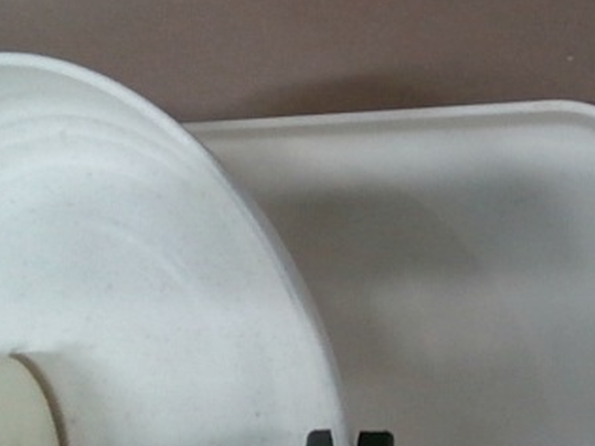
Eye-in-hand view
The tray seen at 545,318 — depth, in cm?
19.9
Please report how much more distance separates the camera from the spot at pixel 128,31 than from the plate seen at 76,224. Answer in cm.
5.3
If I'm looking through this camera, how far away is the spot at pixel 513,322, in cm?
20.4
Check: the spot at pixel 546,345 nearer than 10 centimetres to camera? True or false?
False.
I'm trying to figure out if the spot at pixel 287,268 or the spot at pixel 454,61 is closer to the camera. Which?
spot at pixel 287,268
